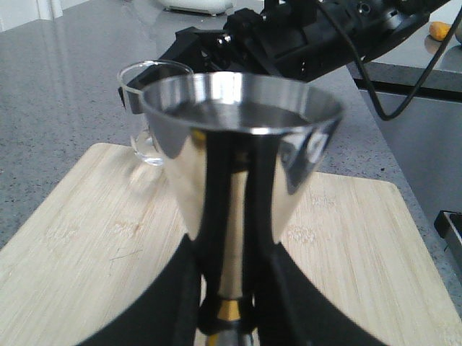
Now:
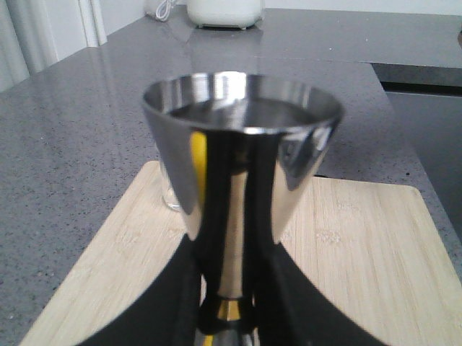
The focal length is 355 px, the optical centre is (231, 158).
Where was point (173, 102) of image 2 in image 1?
moved
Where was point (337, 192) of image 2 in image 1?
[311, 186]
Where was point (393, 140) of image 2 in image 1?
[367, 135]
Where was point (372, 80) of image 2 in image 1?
[344, 75]
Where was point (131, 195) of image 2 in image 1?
[71, 181]
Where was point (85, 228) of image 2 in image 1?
[11, 219]
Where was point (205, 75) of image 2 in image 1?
moved
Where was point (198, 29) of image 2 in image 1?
[165, 11]
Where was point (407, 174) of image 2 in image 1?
[382, 169]
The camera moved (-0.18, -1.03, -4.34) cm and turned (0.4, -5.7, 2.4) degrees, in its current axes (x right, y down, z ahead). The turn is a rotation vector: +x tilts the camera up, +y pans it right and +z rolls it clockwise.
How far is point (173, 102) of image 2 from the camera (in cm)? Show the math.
Same point in image 1: it moved, so can't triangulate
Depth by eye ≈ 9.9 cm
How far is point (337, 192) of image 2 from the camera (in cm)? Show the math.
Same point in image 1: (311, 186)
Lens distortion: small
Without the rotation = (311, 186) rotated by (-0.4, 5.7, -2.4) degrees = (350, 185)
Disparity in x = 350 - 337 = 13 px
Pixels from centre = 350 - 231 = 119 px
Depth = (focal length · move right - pixels from centre · move ahead) / disparity = (355 · (-0.18) - 119 · (-4.34)) / 13 = (-63.9 - (-516.46)) / 13 = 452.56 / 13 = 34.8 cm
